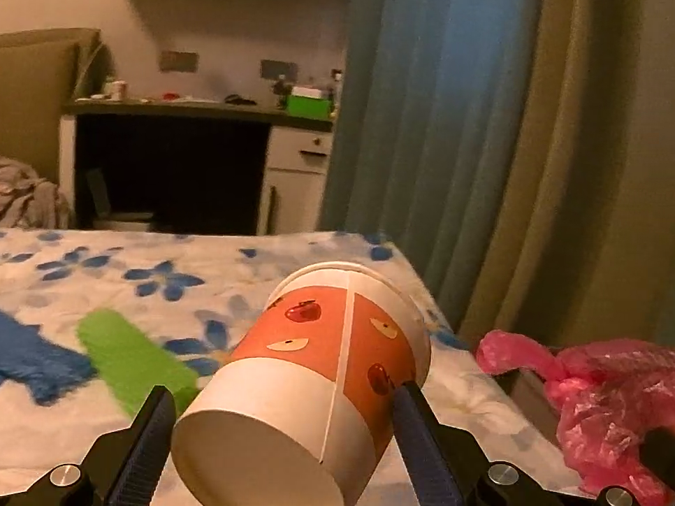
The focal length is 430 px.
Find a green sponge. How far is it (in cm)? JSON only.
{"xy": [135, 358], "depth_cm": 32.7}
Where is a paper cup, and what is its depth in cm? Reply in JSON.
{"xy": [311, 402], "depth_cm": 10.0}
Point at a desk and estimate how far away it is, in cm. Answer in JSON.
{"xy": [200, 148], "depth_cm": 143.8}
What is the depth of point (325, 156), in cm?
139.4
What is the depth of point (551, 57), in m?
0.448
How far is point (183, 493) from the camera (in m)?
0.247
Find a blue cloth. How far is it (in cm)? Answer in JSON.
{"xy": [16, 356], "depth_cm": 32.9}
